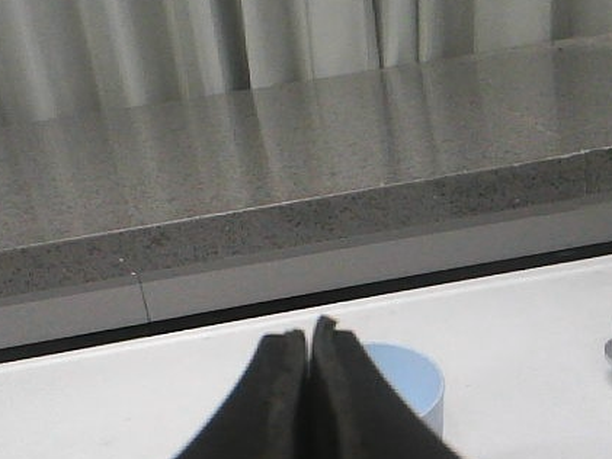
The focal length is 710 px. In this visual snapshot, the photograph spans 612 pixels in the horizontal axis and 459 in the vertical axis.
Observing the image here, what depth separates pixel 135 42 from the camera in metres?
1.10

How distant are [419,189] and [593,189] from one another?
0.484 ft

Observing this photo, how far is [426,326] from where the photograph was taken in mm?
548

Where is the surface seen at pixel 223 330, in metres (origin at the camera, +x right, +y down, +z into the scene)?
(-0.068, 0.083, 0.588)

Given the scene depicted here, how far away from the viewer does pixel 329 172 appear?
63.7 centimetres

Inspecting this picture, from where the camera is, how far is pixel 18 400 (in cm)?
53.4

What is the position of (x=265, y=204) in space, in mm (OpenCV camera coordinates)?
(-33, -21, 576)

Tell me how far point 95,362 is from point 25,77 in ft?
2.28

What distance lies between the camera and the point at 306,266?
59.8 cm

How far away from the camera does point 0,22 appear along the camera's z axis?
1088mm

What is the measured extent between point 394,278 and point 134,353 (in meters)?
0.23

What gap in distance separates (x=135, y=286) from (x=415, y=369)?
0.981 feet

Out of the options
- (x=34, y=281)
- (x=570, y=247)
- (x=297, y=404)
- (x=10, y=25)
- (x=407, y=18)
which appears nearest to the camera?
(x=297, y=404)

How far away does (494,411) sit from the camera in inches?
17.36

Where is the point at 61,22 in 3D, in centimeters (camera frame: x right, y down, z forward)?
(-37.7, -32.0, 110.1)

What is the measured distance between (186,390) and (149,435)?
0.162ft

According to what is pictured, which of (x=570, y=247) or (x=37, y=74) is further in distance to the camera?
(x=37, y=74)

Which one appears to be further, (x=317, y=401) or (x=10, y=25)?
(x=10, y=25)

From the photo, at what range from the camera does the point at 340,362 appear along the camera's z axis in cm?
10.8

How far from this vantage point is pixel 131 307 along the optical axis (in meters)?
0.59

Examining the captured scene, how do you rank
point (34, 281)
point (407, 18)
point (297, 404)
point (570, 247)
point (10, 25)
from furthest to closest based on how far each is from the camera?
point (407, 18), point (10, 25), point (570, 247), point (34, 281), point (297, 404)

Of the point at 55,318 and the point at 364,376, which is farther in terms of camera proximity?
the point at 55,318

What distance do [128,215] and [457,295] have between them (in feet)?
0.92
